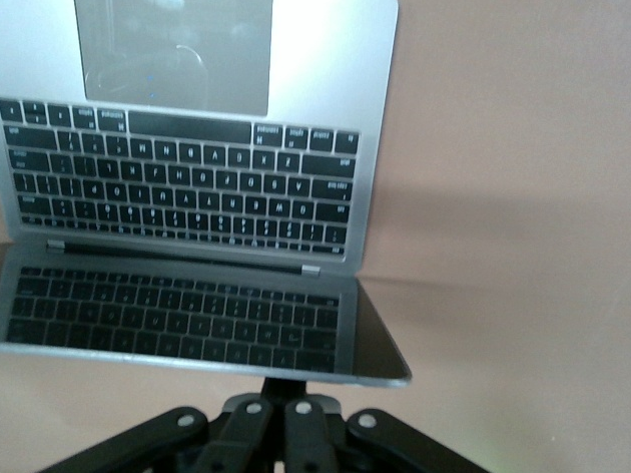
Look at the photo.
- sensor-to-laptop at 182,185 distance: 31.0 centimeters.
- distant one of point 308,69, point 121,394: Point 121,394.
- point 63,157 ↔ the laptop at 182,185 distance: 9.5 centimeters.
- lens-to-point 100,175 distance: 30.8 centimeters.
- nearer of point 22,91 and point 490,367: Point 22,91.
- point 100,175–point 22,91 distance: 7.9 centimeters.
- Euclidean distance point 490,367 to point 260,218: 26.1 centimeters.
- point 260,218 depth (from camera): 31.7 centimeters.
